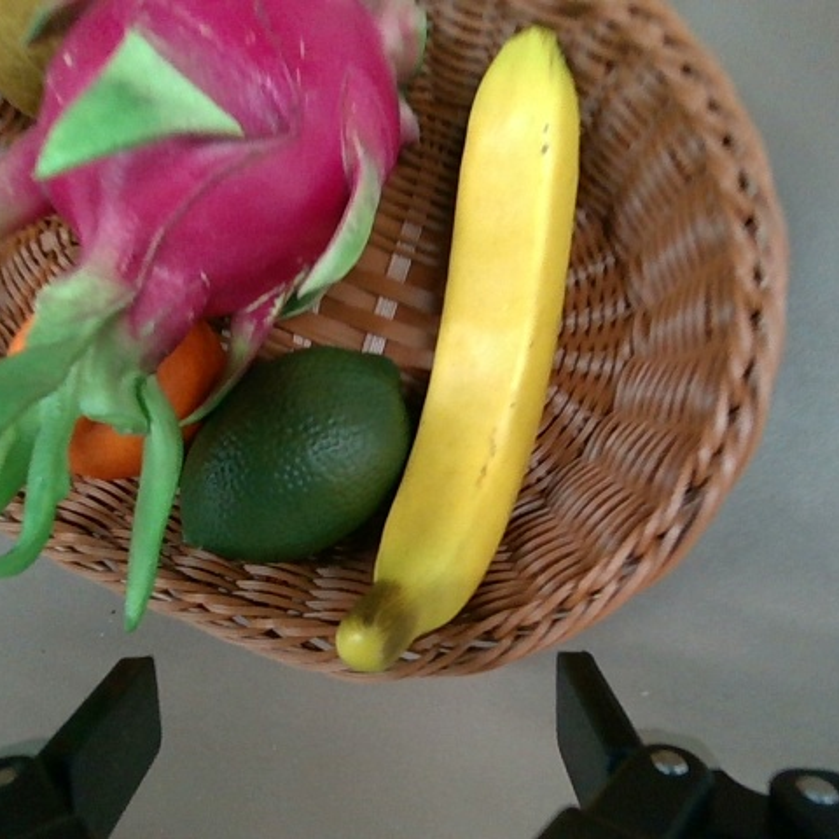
Input: which direction does the oval brown wicker basket at 675,284 need to be dragged to reach the banana, right or left?
Output: left
Input: Looking at the photo, should the gripper move up or down to increase its distance from the oval brown wicker basket at 675,284?
Output: down
Input: In this image, which way should the gripper move vertically to get closer to the banana? Answer up or down.
Output: up
